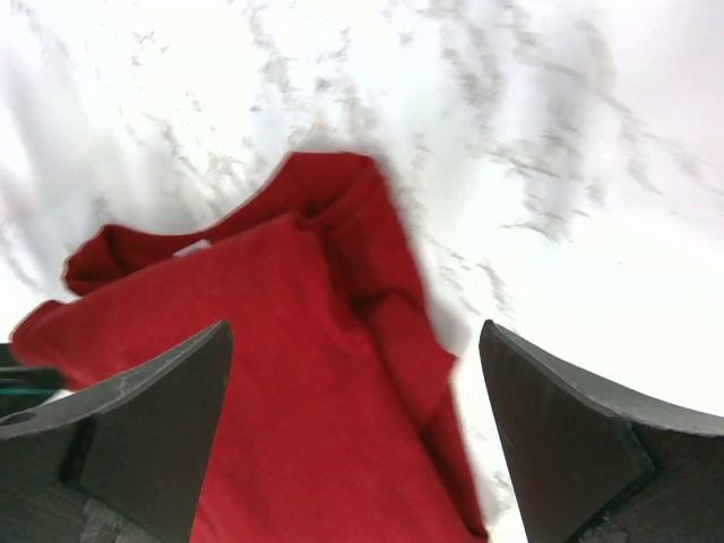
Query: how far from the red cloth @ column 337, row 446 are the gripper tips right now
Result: Approx. 0.092m
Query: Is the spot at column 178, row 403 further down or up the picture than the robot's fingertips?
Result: Down
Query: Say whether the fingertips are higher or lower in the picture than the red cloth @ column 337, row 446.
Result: Higher
